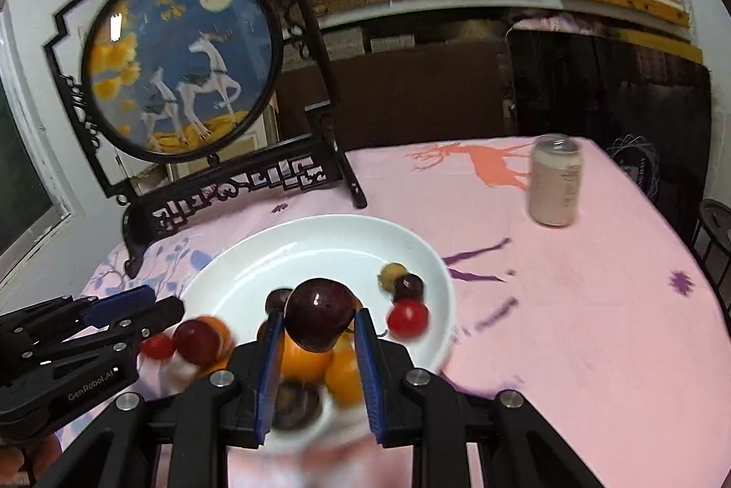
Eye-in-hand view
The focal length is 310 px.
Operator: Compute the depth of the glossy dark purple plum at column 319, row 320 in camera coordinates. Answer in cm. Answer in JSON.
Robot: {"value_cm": 11.6}
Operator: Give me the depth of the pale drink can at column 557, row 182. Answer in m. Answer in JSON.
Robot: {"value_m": 0.249}
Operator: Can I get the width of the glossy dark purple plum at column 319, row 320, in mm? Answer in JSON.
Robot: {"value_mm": 26}
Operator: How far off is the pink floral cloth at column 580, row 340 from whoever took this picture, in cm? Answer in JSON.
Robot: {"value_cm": 17.2}
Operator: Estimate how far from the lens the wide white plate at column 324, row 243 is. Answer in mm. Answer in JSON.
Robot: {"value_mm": 344}
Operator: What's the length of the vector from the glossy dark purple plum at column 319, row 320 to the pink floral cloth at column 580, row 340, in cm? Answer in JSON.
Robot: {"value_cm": 21.6}
